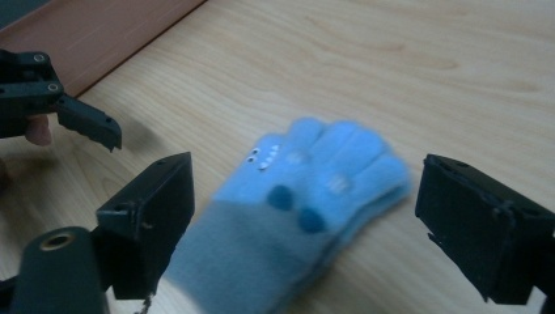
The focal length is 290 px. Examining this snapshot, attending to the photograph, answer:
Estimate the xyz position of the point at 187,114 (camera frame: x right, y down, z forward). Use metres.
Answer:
(-0.072, -0.034, 0.228)

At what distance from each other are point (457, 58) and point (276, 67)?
0.14 meters

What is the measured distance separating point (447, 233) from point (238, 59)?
221 millimetres

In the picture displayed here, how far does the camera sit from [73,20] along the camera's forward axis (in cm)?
22.9

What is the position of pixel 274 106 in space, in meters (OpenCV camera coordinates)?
(-0.002, -0.038, 0.218)

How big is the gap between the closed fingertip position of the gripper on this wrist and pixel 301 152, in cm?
5.6

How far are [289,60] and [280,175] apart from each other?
0.12 m

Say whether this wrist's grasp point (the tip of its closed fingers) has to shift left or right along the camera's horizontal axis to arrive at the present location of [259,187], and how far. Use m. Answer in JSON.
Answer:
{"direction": "left", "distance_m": 0.018}

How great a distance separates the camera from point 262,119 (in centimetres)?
21.2

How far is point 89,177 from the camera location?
0.21 m

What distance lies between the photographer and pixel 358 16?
261mm

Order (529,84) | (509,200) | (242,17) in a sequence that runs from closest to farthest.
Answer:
(509,200) → (529,84) → (242,17)

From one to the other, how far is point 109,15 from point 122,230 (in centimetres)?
25.9

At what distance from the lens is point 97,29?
247 millimetres

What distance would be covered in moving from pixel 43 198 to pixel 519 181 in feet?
1.02

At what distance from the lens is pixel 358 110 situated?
0.664 feet

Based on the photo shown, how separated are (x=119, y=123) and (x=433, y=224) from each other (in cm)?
23.8

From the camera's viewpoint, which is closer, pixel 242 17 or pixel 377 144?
pixel 377 144

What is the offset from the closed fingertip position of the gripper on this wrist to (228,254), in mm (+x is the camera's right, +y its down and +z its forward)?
(-32, 40, 23)

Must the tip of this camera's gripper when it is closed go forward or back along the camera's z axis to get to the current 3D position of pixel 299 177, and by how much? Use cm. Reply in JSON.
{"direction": "forward", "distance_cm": 4.4}

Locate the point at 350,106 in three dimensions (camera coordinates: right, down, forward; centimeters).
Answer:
(5.3, -3.6, 20.5)

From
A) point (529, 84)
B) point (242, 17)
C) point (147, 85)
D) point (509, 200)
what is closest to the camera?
point (509, 200)

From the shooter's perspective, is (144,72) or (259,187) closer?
(259,187)

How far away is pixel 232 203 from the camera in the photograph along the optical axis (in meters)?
0.15

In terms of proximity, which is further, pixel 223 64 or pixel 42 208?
pixel 223 64

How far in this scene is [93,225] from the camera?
0.613 feet

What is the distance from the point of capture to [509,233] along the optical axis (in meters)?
0.06
